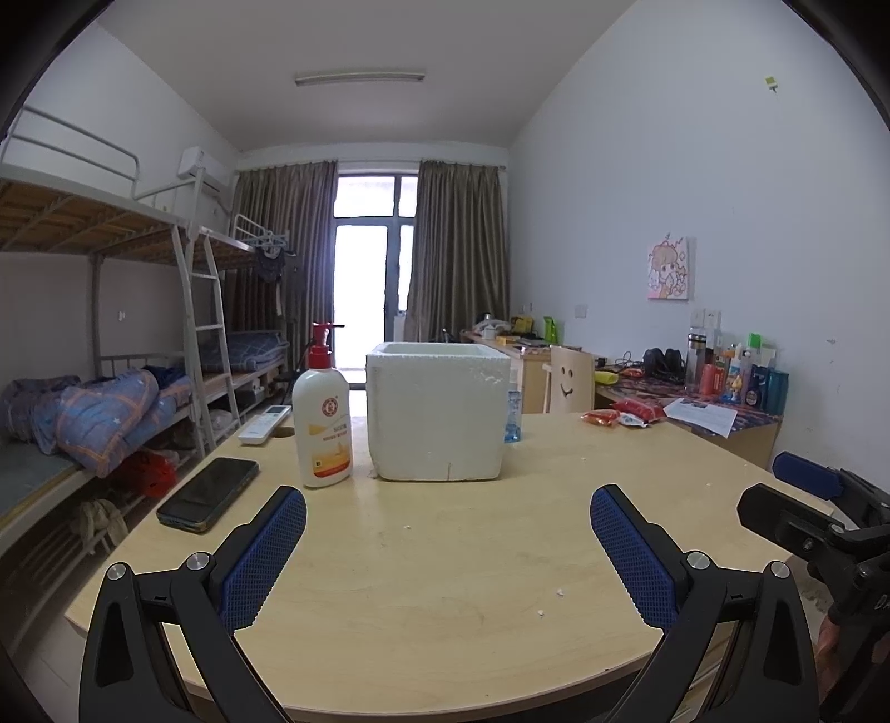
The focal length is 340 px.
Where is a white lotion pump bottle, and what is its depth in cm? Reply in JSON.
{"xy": [322, 425], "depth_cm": 38.3}
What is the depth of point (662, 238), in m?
1.348
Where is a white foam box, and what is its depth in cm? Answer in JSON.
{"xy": [437, 400], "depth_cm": 40.8}
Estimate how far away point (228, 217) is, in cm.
316.4
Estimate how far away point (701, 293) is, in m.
1.152
